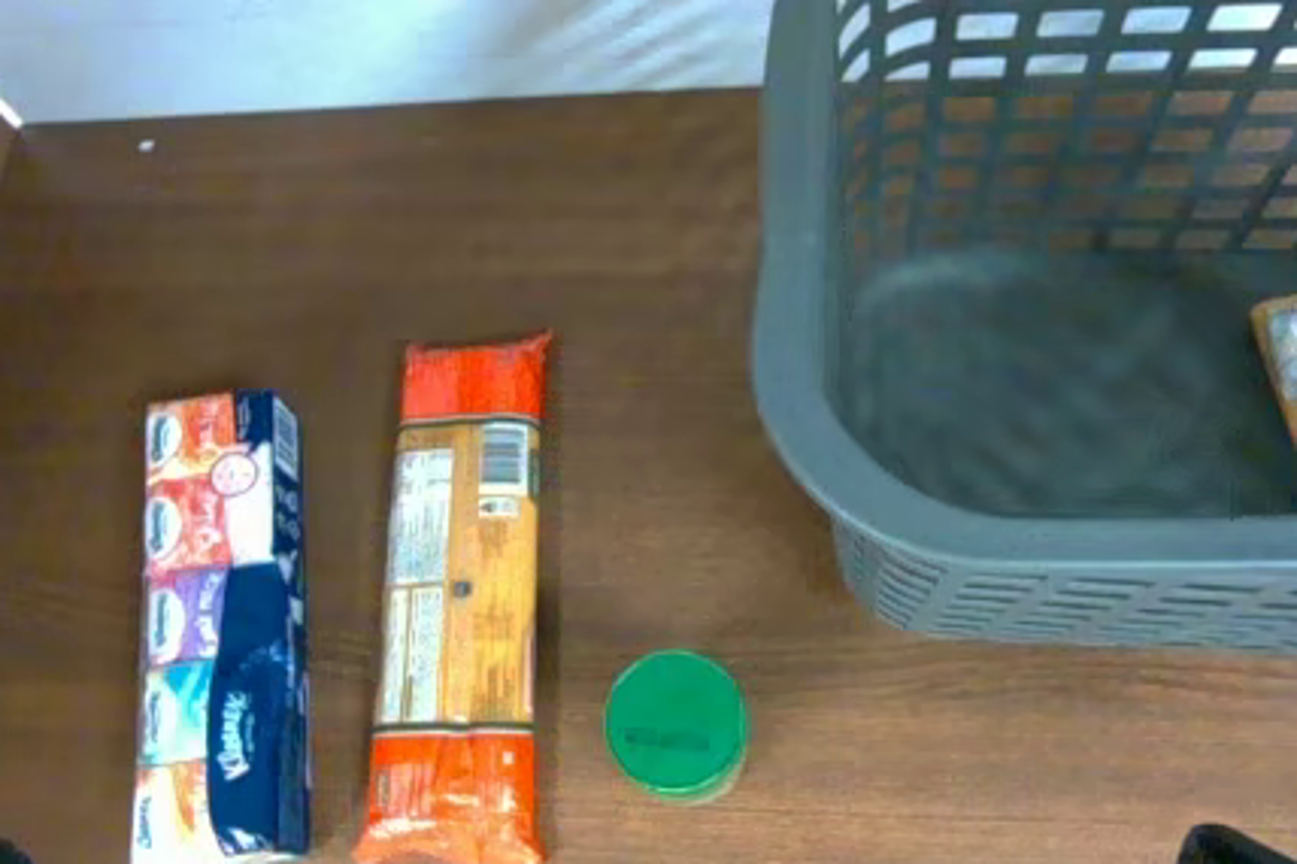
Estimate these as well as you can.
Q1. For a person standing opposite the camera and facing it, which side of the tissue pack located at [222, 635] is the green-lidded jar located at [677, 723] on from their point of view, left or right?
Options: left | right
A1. left

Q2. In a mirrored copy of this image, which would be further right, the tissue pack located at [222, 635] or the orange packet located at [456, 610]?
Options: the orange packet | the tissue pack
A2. the tissue pack

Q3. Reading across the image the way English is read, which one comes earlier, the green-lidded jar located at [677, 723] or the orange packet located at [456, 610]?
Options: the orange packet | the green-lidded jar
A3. the orange packet

